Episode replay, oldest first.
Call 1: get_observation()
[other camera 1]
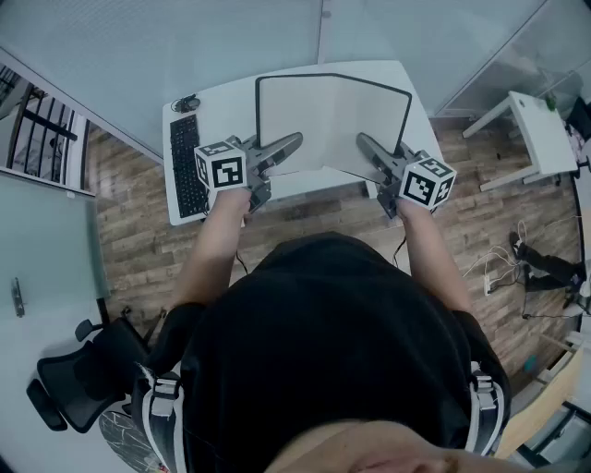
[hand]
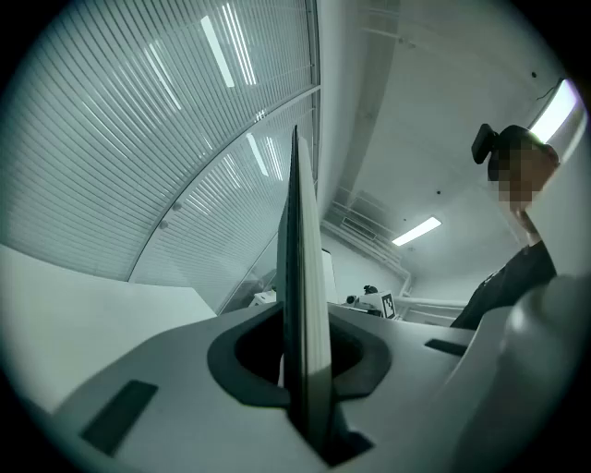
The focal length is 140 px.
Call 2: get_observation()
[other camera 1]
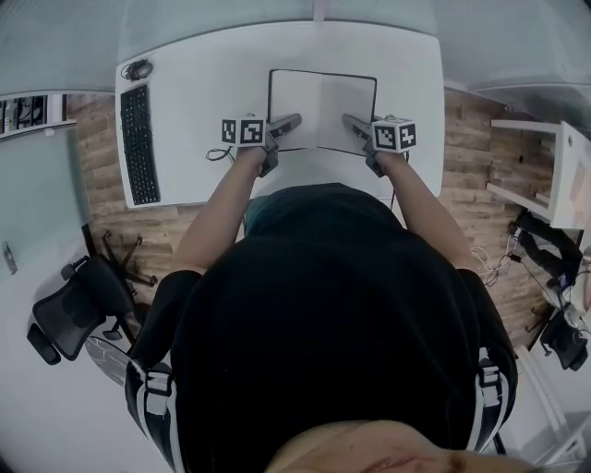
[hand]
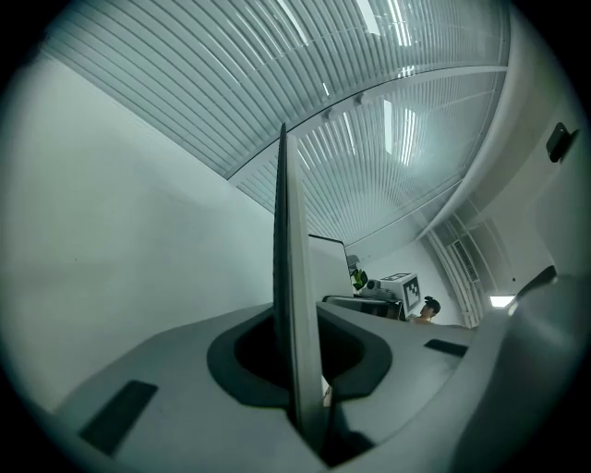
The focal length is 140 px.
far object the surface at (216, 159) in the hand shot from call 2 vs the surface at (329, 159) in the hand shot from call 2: The surface at (329, 159) in the hand shot from call 2
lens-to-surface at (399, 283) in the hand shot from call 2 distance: 19 cm
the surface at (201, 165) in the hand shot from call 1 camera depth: 53 cm
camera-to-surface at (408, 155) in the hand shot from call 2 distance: 50 cm
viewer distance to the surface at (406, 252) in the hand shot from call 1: 326 cm
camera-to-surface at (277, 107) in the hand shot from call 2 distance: 26 cm
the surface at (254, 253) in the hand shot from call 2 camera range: 36 cm
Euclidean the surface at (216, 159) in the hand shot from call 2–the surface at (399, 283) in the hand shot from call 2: 49 cm
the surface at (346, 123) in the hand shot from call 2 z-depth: 34 cm
